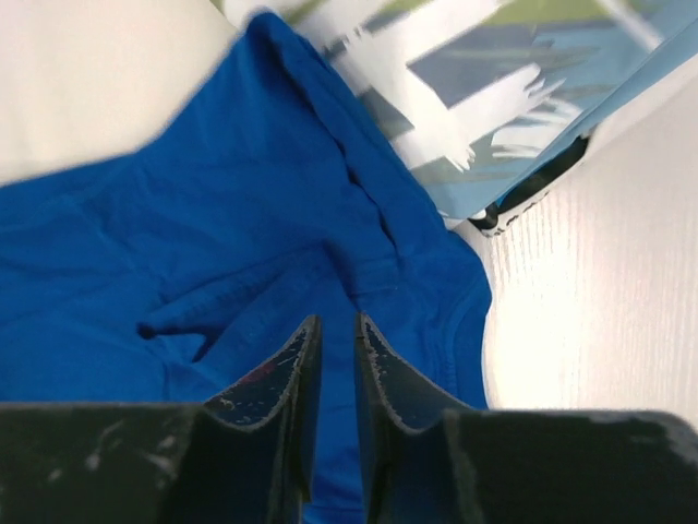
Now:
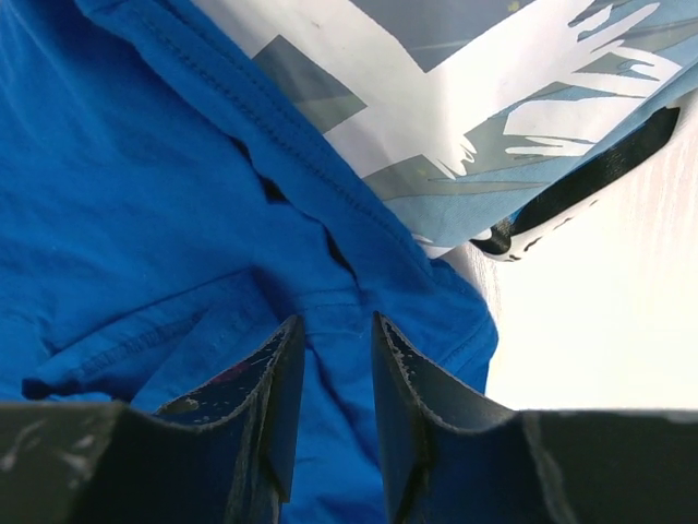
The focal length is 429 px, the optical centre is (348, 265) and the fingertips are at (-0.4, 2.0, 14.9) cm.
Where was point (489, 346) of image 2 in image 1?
[484, 298]
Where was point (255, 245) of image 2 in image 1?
[331, 222]
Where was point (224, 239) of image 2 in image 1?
[307, 220]
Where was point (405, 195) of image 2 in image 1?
[433, 182]
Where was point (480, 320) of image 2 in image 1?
[477, 274]
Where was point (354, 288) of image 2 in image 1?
[394, 255]
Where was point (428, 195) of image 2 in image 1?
[447, 183]
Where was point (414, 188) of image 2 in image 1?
[439, 177]
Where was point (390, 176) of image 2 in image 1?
[426, 169]
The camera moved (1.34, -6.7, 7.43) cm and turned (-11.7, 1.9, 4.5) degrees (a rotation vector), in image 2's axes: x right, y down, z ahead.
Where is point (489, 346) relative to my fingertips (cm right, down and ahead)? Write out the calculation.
In image 1: (484, 298)
Lens distortion: small
Corrected for the turn = (484, 298) rotated by (11.7, -1.9, -4.5) degrees = (468, 200)
Parallax in y = 200 - 346 = -146 px
Pixels from centre = 200 - 265 = -65 px
Depth = (focal length * move down - pixels from centre * move ahead) / parallax = (429 * (-6.7) - (-65) * 7.43) / (-146) = (-2874.3 - (-482.95)) / (-146) = -2391.35 / (-146) = 16.4 cm
Right of the camera = (x - centre x) * depth / focal length = (489 - 348) * 16.4 / 429 = 5.4 cm
Down from the camera = (y - centre y) * depth / focal length = (346 - 265) * 16.4 / 429 = 3.1 cm
From the fingertips = (right, down, depth) - fingertips = (5.4, 3.1, 16.4) - (-0.4, 2.0, 14.9) = (5.8, 1.1, 1.5) cm
Between the fingers? no
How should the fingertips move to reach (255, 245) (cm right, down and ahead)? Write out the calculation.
In image 1: (331, 222)
Lens distortion: small
Corrected for the turn = (331, 222) rotated by (11.7, -1.9, -4.5) degrees = (309, 132)
Parallax in y = 132 - 245 = -113 px
Pixels from centre = 132 - 265 = -133 px
Depth = (focal length * move down - pixels from centre * move ahead) / parallax = (429 * (-6.7) - (-133) * 7.43) / (-113) = (-2874.3 - (-988.19)) / (-113) = -1886.11 / (-113) = 16.7 cm
Right of the camera = (x - centre x) * depth / focal length = (255 - 348) * 16.7 / 429 = -3.6 cm
Down from the camera = (y - centre y) * depth / focal length = (245 - 265) * 16.7 / 429 = -0.8 cm
From the fingertips = (right, down, depth) - fingertips = (-3.6, -0.8, 16.7) - (-0.4, 2.0, 14.9) = (-3.2, -2.8, 1.8) cm
Between the fingers? no
